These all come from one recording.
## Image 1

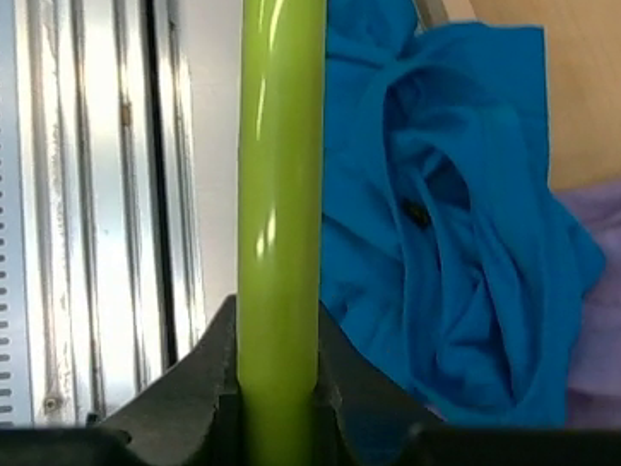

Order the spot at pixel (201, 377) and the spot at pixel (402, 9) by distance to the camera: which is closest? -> spot at pixel (201, 377)
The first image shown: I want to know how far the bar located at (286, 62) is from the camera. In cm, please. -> 9.1
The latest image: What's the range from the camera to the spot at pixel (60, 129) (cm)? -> 45.5
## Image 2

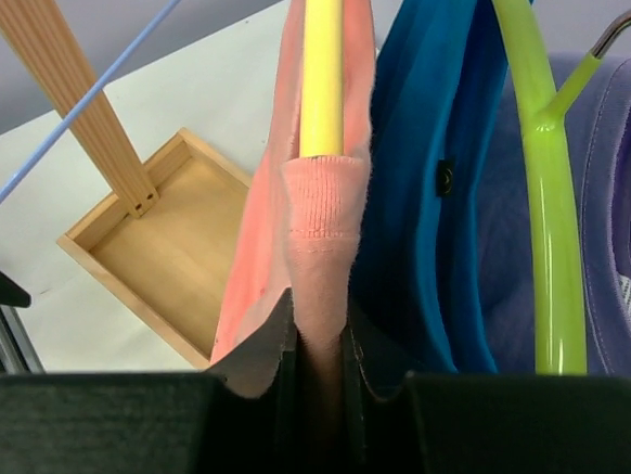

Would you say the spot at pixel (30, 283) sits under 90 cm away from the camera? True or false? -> True
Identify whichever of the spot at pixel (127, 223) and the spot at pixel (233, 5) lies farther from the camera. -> spot at pixel (233, 5)
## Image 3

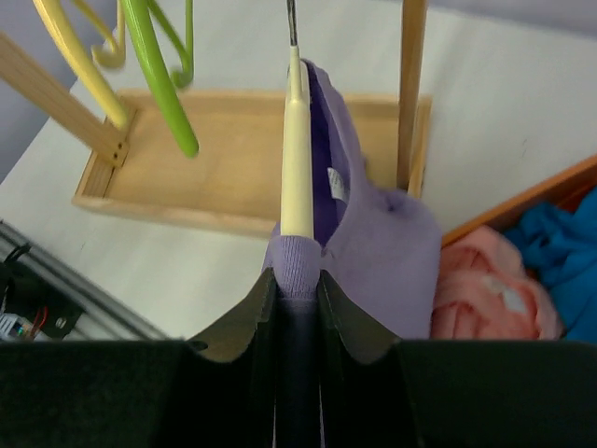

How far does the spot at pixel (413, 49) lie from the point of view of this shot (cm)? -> 29.7
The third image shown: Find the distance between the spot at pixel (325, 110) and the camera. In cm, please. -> 19.1
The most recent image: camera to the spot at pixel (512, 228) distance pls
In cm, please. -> 38.5
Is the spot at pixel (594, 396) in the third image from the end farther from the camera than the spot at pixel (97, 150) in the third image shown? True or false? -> False
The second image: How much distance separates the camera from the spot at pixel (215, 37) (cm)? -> 77.1
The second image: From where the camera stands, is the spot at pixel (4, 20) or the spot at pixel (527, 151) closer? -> spot at pixel (527, 151)
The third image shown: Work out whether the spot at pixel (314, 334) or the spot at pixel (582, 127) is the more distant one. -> spot at pixel (582, 127)
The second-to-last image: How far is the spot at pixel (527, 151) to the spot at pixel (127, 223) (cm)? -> 61.2
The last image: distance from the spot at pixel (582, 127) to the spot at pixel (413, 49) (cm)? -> 37.7
